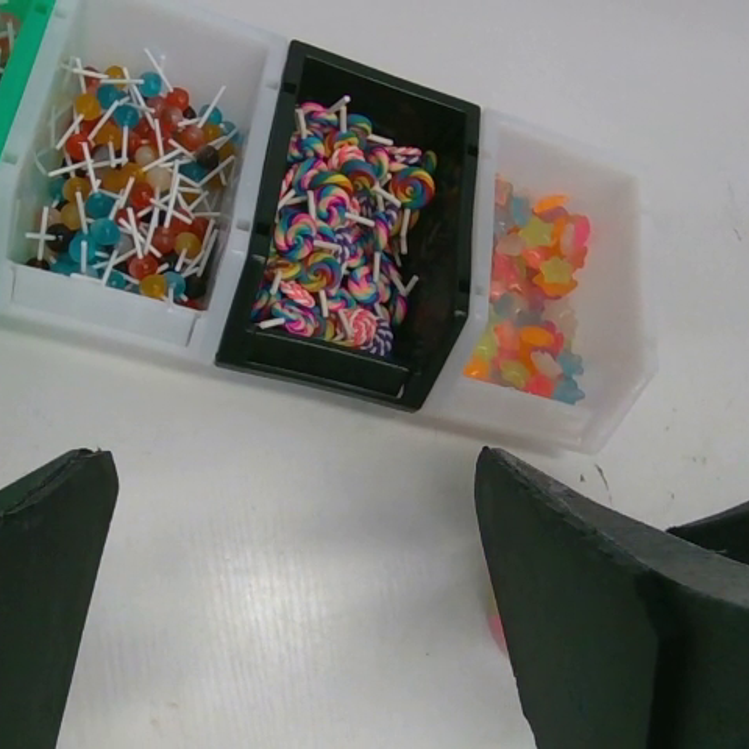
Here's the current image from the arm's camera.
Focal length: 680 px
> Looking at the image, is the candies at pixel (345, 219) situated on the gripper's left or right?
right
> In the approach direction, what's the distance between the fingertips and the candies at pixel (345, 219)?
25.6 centimetres
